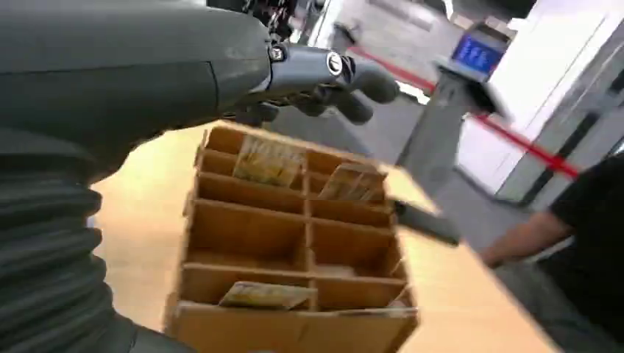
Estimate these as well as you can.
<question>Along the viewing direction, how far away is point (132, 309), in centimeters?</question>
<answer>The depth is 26.6cm.</answer>
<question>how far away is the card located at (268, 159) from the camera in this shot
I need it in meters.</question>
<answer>About 0.291m.</answer>
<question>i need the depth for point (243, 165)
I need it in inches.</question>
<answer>Depth: 11.3in.</answer>
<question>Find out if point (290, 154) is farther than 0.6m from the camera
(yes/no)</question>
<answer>no</answer>
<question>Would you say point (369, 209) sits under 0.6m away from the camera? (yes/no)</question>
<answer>yes</answer>
